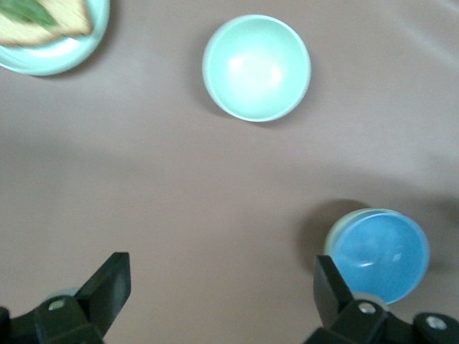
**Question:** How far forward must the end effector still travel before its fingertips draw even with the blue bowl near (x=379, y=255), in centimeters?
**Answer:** 29.0 cm ahead.

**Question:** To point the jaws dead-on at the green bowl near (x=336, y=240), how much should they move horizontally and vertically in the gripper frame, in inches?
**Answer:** Go 5.4 in right and 3.1 in down.

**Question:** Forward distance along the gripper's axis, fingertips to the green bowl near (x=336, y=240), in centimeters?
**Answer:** 25.3 cm in the pointing direction.

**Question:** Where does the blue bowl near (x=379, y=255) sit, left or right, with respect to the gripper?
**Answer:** The blue bowl near (x=379, y=255)? right.

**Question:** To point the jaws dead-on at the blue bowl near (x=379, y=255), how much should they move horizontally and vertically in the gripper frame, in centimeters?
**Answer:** It's 21.4 cm right and 11.5 cm down.

